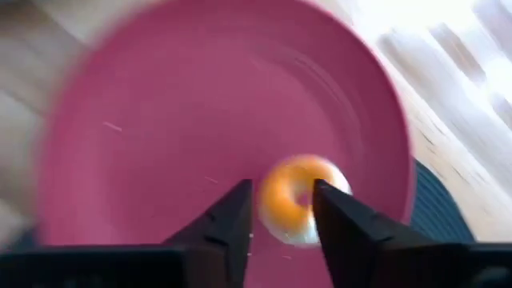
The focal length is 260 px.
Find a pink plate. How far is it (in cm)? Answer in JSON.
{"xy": [228, 85], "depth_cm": 15.7}
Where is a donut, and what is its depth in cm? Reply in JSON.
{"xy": [286, 217], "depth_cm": 12.5}
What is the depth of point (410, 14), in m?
0.201
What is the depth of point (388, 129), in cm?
16.7
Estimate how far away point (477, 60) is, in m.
0.220
